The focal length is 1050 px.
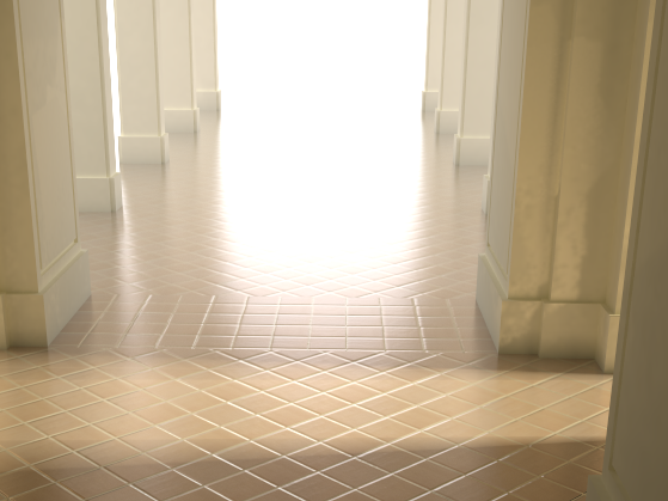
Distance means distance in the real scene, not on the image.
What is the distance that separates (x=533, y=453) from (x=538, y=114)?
8.55ft

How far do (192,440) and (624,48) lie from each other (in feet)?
13.0

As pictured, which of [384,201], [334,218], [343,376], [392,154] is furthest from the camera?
[392,154]

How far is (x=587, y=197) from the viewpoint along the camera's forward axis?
7719mm

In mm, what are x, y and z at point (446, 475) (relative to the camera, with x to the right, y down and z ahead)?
(648, 1291, 5952)

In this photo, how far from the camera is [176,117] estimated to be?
20542 millimetres

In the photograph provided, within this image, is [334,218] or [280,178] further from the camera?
[280,178]

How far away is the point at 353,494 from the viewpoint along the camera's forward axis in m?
5.69

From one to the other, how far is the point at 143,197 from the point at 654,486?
10.8 meters

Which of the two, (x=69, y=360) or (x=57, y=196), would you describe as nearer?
(x=69, y=360)

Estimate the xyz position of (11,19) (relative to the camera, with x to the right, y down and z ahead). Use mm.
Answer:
(-2288, -1620, 7559)

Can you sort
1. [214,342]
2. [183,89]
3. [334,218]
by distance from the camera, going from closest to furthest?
1. [214,342]
2. [334,218]
3. [183,89]

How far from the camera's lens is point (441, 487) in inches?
228

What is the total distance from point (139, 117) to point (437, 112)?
249 inches

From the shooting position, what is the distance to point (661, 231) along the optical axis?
4245 millimetres

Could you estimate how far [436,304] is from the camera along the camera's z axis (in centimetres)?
933

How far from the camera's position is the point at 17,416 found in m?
6.70

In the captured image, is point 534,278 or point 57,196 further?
point 57,196

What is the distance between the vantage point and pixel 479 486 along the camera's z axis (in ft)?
19.1

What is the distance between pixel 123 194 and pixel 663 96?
10846 millimetres

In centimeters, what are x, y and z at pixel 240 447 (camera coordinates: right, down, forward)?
(-57, 120, 628)

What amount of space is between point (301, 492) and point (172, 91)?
15.7m

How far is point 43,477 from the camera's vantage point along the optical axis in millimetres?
5825
